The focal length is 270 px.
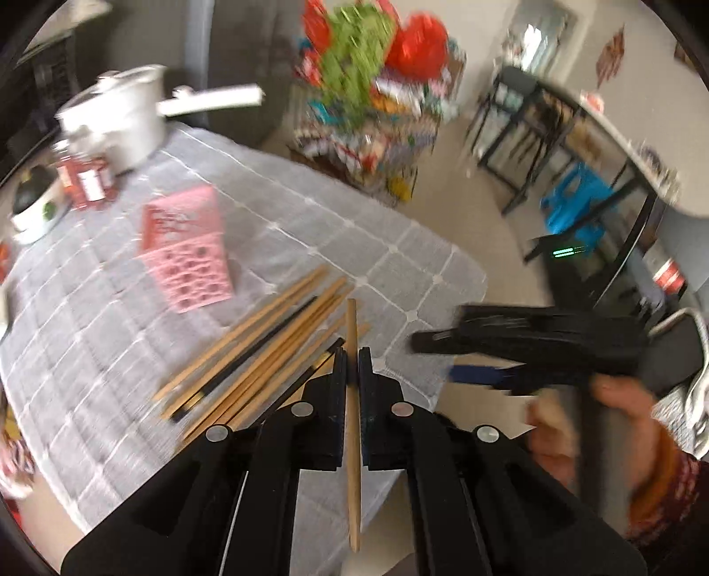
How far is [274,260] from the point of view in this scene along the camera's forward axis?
310mm

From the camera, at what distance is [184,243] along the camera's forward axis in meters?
0.186

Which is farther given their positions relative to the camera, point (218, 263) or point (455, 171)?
point (455, 171)

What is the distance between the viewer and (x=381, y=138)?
522 mm

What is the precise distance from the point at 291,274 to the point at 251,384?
132 millimetres

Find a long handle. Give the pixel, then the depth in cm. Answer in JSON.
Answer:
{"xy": [214, 100], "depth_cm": 37.5}

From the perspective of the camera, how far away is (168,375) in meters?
0.209

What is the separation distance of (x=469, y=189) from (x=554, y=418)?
1.296 meters

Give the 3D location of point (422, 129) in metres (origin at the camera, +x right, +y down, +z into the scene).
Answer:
(0.169, -0.396, 0.577)

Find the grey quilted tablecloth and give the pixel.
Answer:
[111, 399]

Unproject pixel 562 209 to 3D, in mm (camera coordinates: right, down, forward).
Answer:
(1167, -448, 1150)

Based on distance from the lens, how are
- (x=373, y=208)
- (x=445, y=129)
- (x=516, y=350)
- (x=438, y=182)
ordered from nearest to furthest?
(x=516, y=350) < (x=373, y=208) < (x=438, y=182) < (x=445, y=129)

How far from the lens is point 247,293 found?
279 millimetres

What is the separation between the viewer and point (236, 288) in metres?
0.280

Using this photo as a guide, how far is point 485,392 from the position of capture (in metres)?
0.637

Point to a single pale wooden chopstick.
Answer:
(353, 426)

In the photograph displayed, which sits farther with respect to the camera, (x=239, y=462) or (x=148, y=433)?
(x=148, y=433)

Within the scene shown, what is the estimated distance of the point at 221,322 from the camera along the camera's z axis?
0.834 feet

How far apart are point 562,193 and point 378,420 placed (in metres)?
1.836

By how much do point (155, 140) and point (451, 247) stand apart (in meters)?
0.574

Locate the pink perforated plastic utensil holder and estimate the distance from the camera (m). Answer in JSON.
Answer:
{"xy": [186, 248], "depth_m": 0.191}
